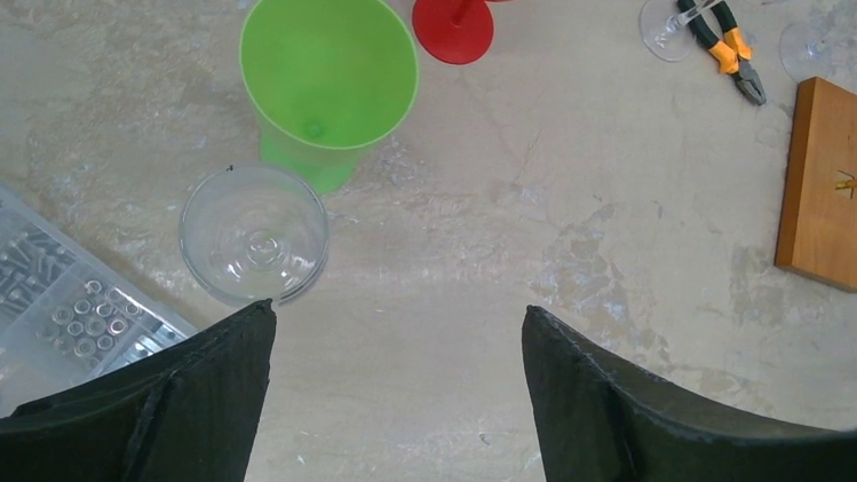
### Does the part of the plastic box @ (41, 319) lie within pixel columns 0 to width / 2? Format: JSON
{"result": "yes"}

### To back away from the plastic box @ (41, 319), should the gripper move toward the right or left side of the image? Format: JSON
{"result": "right"}

